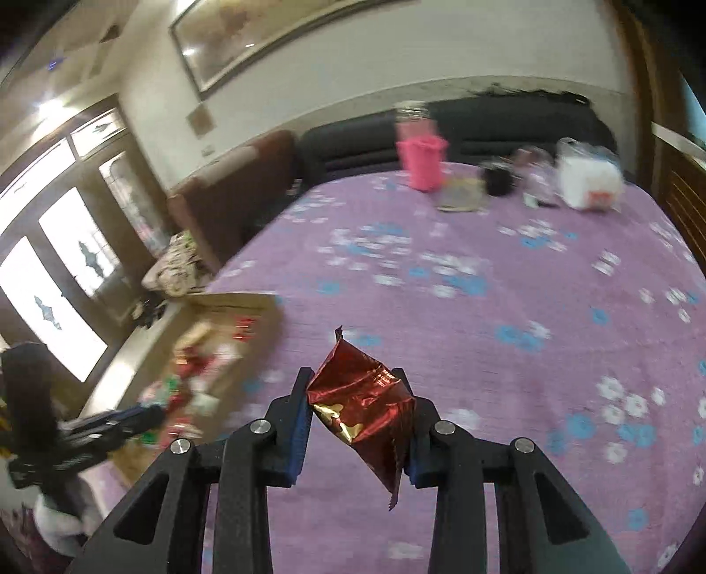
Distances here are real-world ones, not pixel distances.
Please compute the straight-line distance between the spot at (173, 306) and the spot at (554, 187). 116.8 inches
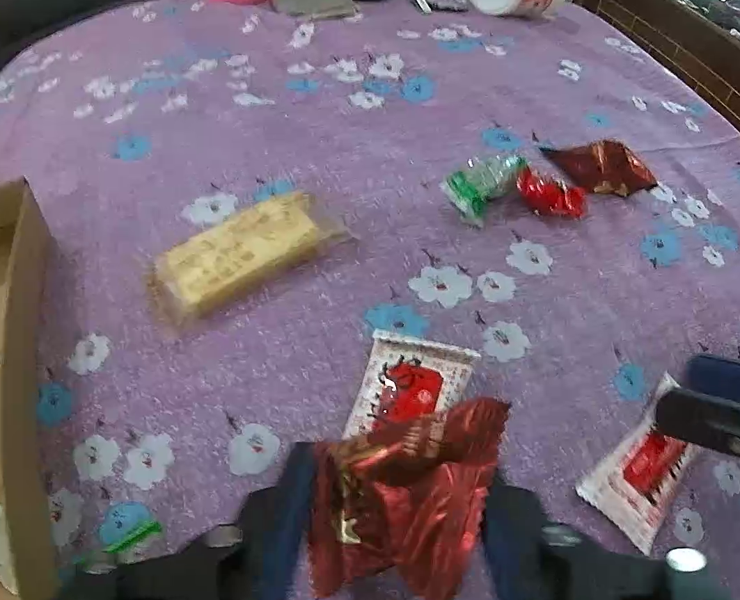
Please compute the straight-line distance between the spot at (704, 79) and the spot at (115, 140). 46.1 inches
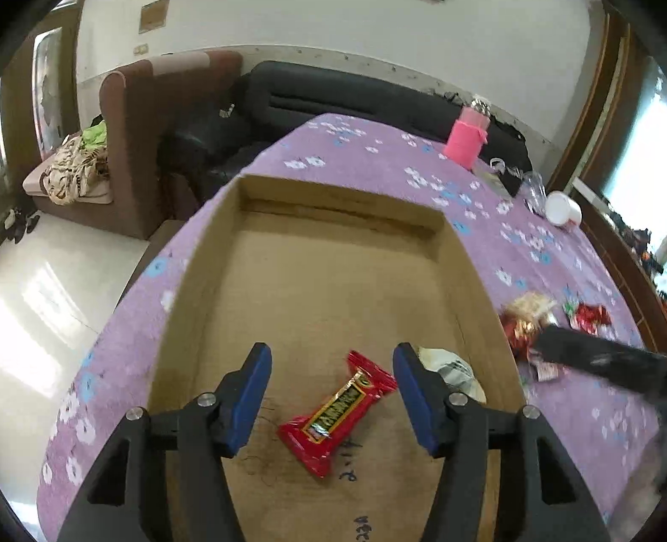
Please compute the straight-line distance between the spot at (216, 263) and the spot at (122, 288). 48.4 inches
